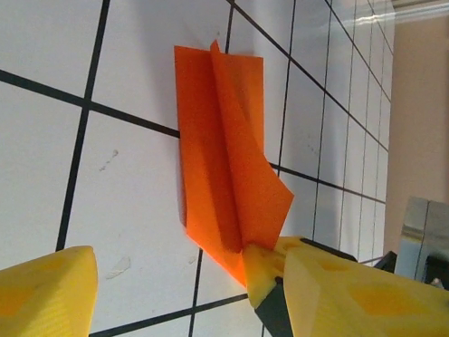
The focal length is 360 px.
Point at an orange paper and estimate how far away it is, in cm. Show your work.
Position in the image: (236, 200)
Endpoints: (228, 54), (244, 286)
Size in the image = √((244 - 228)² + (286 - 54)²) = 233 px
True size ≈ 16.3 cm
Depth = focal length · true size / size in the image = 360 · 16.3 / 233 = 25.2 cm
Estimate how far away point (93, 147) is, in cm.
15.8
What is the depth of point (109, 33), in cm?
16.4
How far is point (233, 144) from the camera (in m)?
0.226
